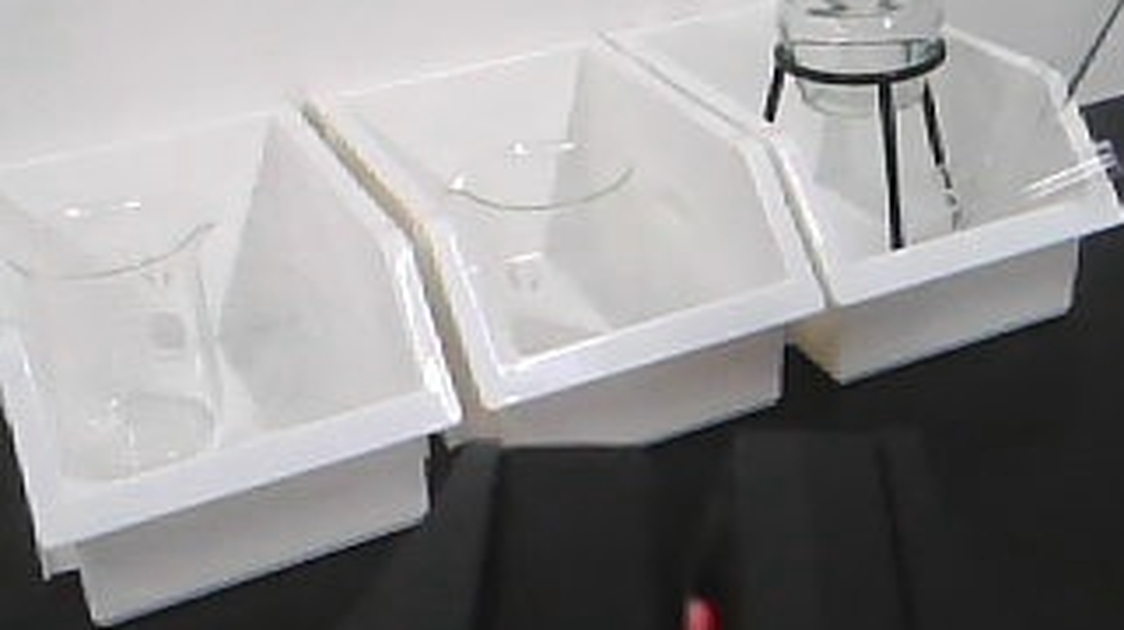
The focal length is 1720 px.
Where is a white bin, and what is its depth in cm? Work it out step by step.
Pixel: (194, 519)
Edges: (3, 405), (425, 303)
Span in the image = √((425 - 3)² + (405 - 303)²) = 434 px
True span ≈ 15.0 cm
Depth = focal length × true span / span in the image = 1720 × 15.0 / 434 = 59.4 cm
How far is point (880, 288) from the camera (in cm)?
72.9
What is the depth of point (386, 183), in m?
0.72
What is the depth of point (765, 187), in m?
0.73
